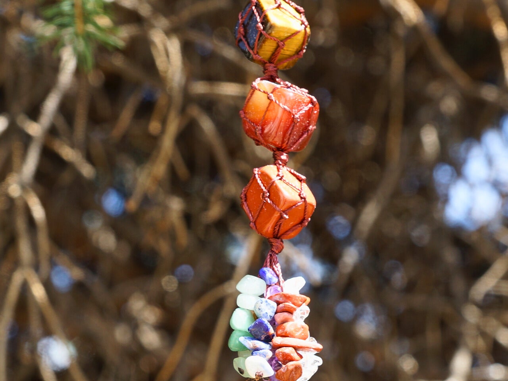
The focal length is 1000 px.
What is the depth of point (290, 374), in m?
0.281
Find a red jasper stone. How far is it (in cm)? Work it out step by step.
Pixel: (279, 116)
Edges: (245, 101), (313, 131)
Span in the image = √((313 - 245)² + (131 - 101)²) = 74 px
True span ≈ 2.2 cm
Depth = focal length × true span / span in the image = 1000 × 2.2 / 74 = 29.7 cm
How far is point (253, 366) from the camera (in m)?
0.281
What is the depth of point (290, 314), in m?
0.289
